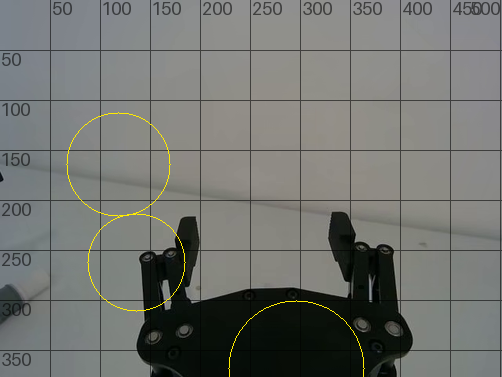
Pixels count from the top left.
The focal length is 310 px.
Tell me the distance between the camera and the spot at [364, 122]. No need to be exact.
Approx. 38 cm
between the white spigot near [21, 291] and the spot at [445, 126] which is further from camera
The spot at [445, 126]
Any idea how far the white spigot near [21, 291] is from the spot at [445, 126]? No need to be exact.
Approx. 50 cm
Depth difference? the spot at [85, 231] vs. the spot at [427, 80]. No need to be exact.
Approx. 7 cm
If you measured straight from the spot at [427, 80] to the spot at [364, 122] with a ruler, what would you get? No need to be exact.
Approx. 8 cm
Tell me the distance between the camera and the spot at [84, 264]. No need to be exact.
Approx. 35 cm
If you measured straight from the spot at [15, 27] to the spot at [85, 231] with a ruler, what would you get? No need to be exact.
Approx. 31 cm
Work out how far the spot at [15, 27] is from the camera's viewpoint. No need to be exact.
Approx. 44 cm
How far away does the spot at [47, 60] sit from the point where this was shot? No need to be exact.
Approx. 46 cm
